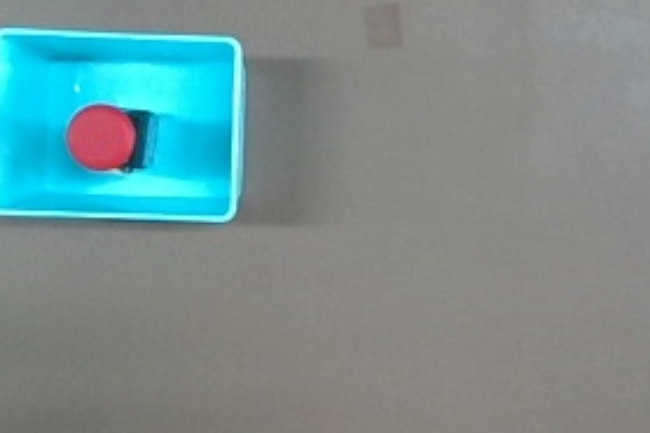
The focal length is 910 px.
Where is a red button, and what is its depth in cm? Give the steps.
Location: (99, 136)
Endpoints: (66, 138), (136, 138)
Apparent span = 136 - 66 = 70 px
Real span: about 4.0 cm
Distance = focal length * real span / apparent span = 910 * 4.0 / 70 = 52.0 cm
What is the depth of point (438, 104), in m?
0.613
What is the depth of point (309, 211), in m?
0.609
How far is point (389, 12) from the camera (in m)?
0.611
